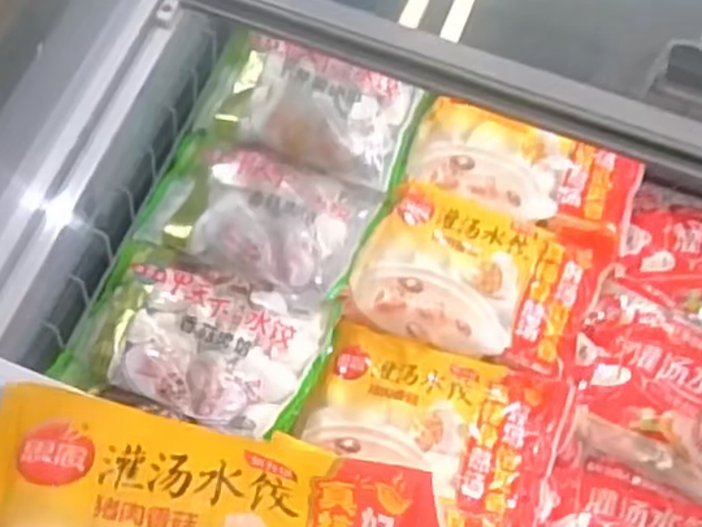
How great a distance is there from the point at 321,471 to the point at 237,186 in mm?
505

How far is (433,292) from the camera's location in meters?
0.859

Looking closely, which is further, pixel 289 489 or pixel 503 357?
pixel 503 357

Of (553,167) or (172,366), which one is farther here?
(553,167)

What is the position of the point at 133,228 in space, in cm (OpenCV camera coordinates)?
(-22.0, -3.5, 84.9)

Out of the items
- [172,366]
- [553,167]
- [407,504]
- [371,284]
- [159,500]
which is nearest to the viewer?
[159,500]

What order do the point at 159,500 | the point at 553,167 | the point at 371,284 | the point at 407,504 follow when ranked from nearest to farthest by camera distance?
the point at 159,500
the point at 407,504
the point at 371,284
the point at 553,167

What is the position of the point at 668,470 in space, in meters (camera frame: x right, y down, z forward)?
(0.331, 0.219, 0.921)

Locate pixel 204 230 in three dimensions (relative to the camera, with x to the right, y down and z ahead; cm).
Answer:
(-14.8, -3.2, 85.7)

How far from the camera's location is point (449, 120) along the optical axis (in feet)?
3.180

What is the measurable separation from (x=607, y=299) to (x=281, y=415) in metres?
0.412

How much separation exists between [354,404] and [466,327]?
13.3 cm

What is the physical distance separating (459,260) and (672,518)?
348 millimetres

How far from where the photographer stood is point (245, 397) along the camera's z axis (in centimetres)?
77.5

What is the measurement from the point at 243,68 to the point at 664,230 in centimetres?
51.3

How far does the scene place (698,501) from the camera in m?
0.907

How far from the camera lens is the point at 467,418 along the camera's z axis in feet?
2.630

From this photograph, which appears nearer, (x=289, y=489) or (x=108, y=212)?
(x=289, y=489)

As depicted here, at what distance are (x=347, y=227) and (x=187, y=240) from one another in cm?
17.1

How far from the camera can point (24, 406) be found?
16.63 inches

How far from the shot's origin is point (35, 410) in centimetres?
42.1

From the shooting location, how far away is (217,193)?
89.3 centimetres

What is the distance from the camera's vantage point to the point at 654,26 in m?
0.960
